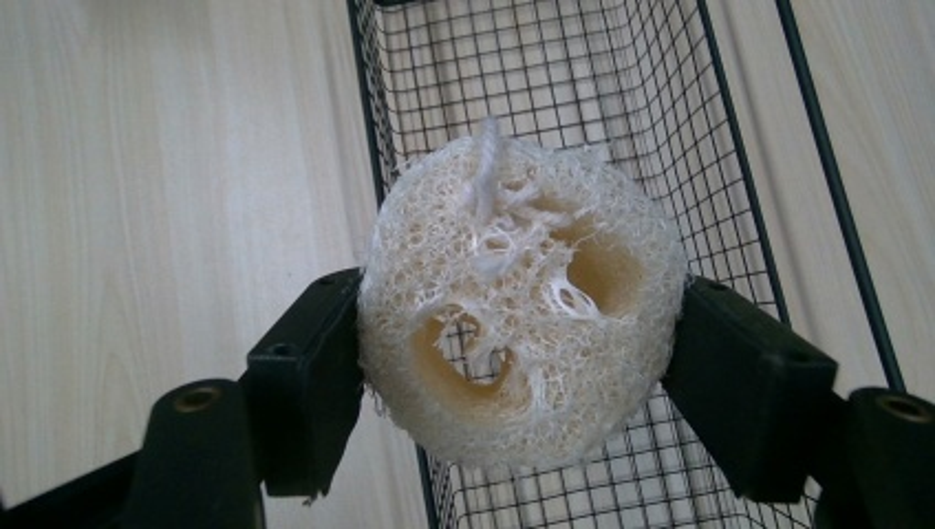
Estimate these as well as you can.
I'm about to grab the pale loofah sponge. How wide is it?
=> 4.8 centimetres
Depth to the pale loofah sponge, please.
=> 7.0 centimetres
